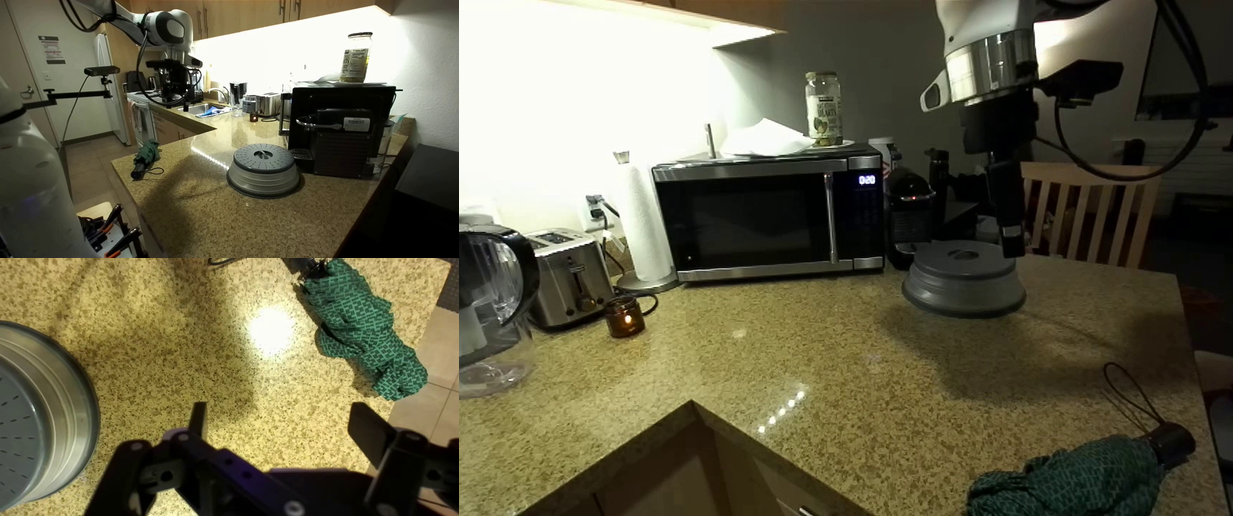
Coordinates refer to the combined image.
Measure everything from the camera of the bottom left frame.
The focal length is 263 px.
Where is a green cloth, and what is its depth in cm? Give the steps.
Location: (365, 325)
Endpoints: (328, 276), (396, 400)
Apparent span = sqrt((396 - 328)**2 + (400 - 276)**2) = 141 px
Actual span ~ 18.5 cm
Distance = focal length * actual span / apparent span = 263 * 18.5 / 141 = 34.5 cm
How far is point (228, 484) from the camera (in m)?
0.083
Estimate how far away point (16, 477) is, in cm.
30.4
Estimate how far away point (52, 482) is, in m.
0.359
